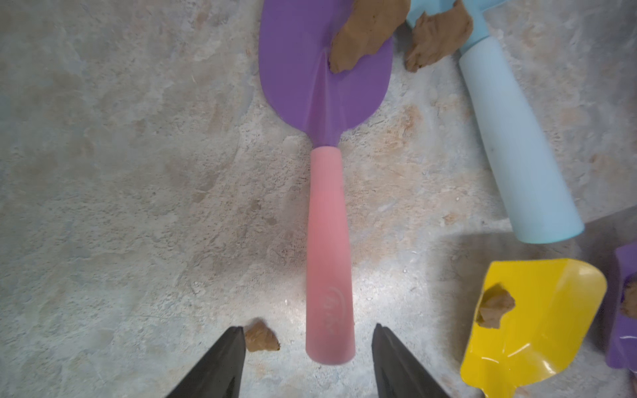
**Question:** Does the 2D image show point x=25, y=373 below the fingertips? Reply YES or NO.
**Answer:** YES.

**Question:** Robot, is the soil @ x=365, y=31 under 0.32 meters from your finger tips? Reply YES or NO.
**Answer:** YES

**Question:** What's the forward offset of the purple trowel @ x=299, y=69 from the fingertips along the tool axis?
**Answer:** I'd say 7.9 centimeters.

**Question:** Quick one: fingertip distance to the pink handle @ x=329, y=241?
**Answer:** Estimated at 3.9 centimeters.

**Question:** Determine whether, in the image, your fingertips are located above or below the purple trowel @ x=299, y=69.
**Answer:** The fingertips appear below the purple trowel @ x=299, y=69 in the image.

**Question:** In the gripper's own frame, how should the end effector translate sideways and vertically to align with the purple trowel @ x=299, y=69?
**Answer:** The gripper should go 0.6 centimeters to the left and 9.7 centimeters up.

